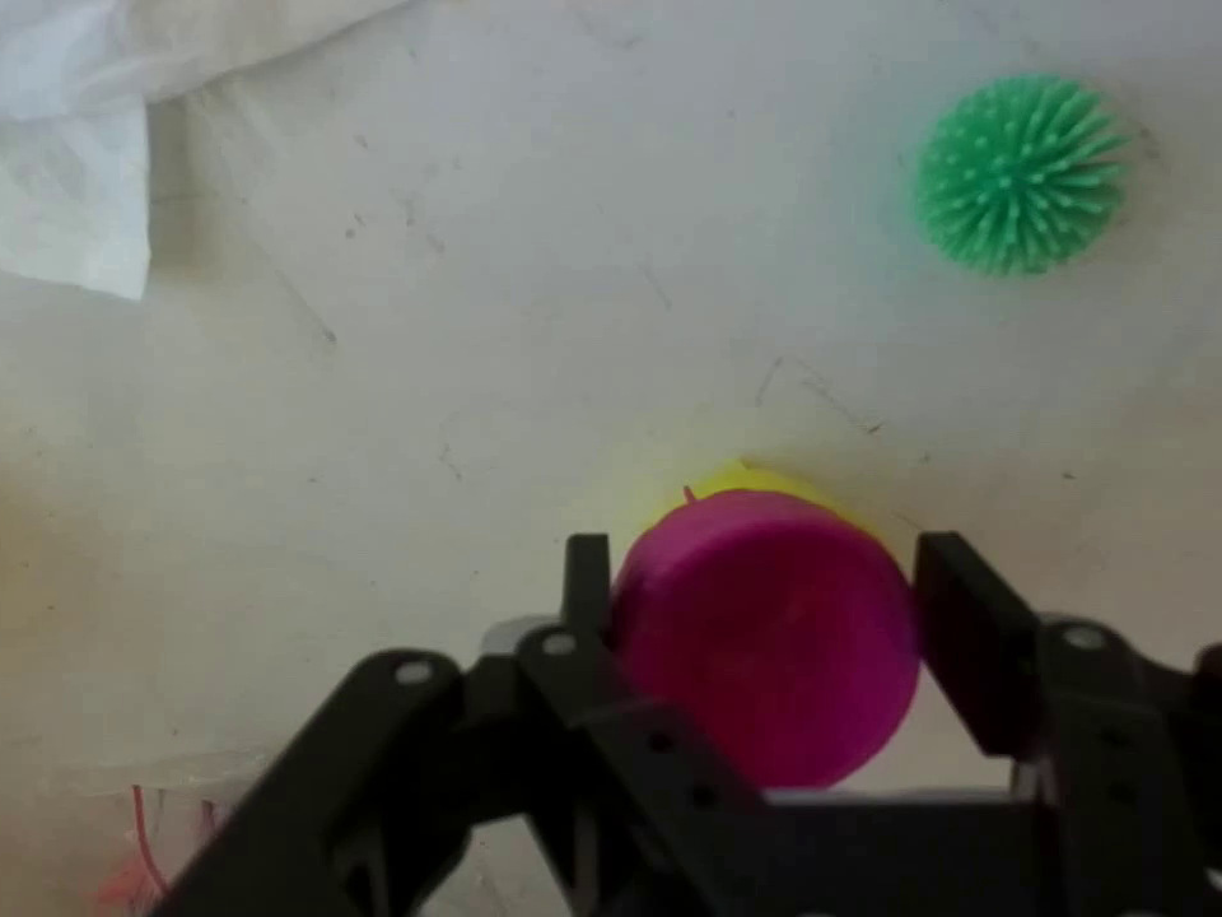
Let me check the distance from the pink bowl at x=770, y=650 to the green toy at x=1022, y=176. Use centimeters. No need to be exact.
10
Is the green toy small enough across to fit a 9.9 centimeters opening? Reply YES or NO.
YES
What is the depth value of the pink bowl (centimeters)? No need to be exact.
18
